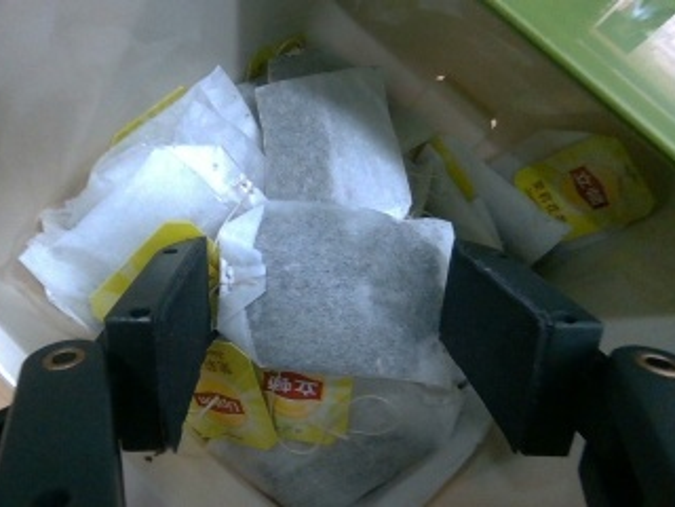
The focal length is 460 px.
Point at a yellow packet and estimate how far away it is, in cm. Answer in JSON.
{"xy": [585, 184], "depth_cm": 13.7}
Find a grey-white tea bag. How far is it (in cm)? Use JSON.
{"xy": [330, 142], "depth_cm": 12.9}
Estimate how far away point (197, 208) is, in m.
0.109
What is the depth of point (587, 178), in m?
0.136
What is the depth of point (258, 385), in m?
0.104
